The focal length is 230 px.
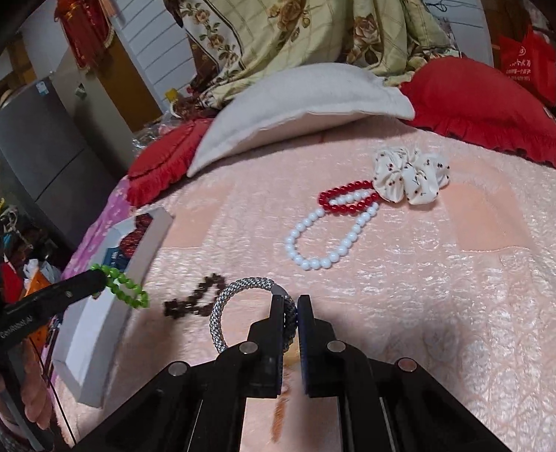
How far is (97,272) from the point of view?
0.478ft

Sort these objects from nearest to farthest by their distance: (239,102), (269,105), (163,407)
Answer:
(163,407), (269,105), (239,102)

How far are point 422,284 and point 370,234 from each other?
71 mm

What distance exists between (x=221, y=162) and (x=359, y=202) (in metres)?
0.328

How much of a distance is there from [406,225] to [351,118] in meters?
0.198

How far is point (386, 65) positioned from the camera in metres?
0.622

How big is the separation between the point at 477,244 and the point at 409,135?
0.209 meters

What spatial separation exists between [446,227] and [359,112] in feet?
0.647

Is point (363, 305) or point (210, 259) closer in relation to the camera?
point (363, 305)

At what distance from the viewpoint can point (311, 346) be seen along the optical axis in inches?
3.10

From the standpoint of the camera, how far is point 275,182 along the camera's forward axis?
32.6 cm

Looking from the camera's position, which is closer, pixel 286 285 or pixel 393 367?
pixel 393 367

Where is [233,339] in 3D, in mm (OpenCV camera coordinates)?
(-40, 99, 180)

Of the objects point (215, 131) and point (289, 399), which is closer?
point (289, 399)

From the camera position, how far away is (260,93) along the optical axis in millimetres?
374

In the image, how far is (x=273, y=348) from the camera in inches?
2.99

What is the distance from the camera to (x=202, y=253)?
0.278 m

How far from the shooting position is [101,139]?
4.363ft

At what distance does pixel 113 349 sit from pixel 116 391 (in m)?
0.059

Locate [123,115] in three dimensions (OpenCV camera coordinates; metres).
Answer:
(-1.041, -0.768, 1.161)

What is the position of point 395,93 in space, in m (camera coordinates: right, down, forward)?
(0.172, -0.204, 0.269)

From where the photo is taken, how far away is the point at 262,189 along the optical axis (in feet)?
1.071

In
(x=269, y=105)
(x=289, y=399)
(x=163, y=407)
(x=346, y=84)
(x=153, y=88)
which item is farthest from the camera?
(x=153, y=88)
